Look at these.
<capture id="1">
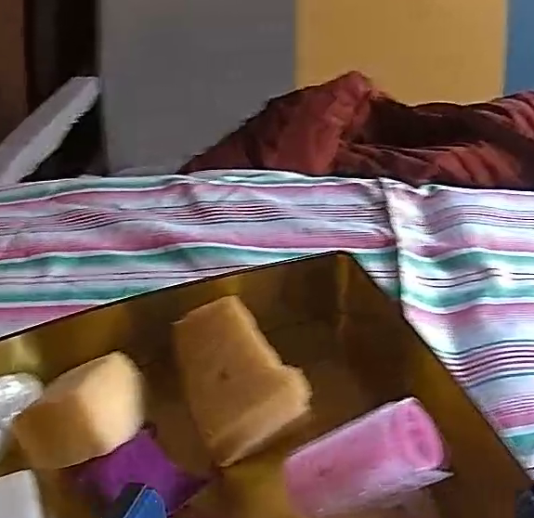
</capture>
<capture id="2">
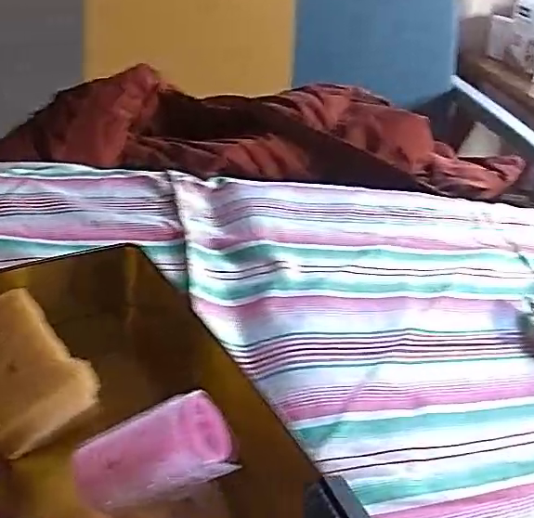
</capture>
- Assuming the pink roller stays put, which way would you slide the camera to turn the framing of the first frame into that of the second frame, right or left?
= right
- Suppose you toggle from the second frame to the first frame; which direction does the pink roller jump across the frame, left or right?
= right
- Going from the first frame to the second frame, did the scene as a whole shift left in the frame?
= yes
